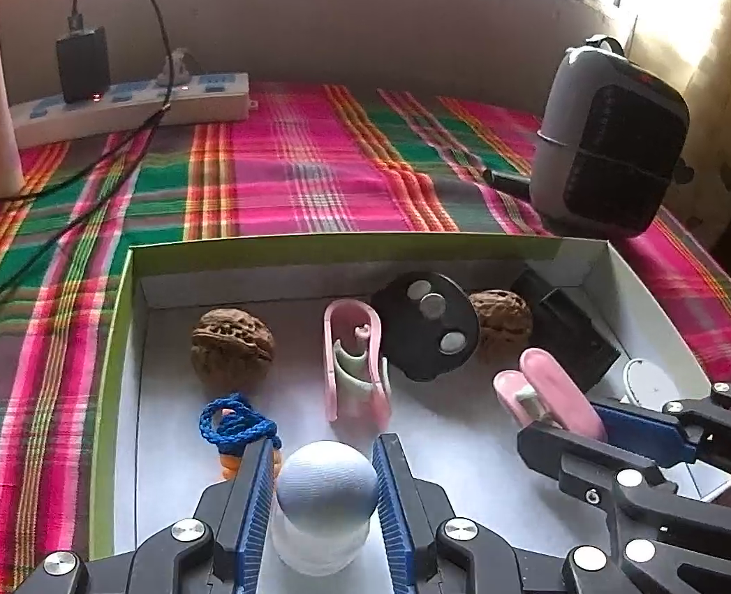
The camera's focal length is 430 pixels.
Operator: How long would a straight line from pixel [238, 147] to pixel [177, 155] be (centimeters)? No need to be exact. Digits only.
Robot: 5
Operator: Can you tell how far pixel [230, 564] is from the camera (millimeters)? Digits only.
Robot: 65
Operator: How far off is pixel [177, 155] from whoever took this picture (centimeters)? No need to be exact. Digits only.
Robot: 28
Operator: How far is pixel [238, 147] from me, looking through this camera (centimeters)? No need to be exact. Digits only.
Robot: 30
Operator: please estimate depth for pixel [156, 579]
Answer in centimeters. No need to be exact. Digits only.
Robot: 6
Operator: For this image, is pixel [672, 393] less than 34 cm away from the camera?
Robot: Yes.
